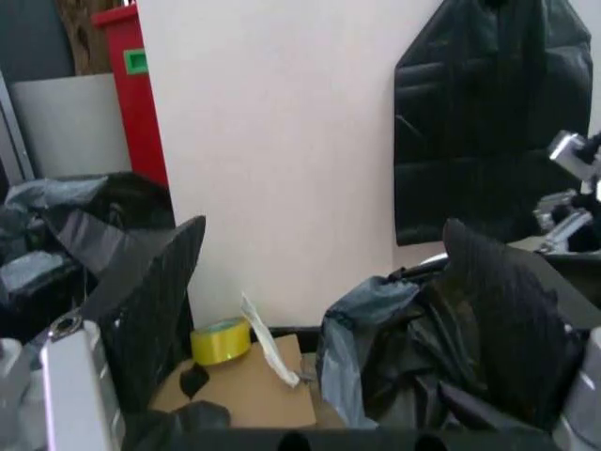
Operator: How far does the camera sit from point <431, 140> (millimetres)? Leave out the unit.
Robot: 518
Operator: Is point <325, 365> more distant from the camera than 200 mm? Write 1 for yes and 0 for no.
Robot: 1
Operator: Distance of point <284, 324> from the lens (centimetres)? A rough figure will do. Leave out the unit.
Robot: 69
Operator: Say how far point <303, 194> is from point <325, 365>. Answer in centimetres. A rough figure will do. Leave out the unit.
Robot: 36
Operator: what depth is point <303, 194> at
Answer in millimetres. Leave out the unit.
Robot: 601
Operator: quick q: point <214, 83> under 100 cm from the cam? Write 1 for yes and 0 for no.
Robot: 1
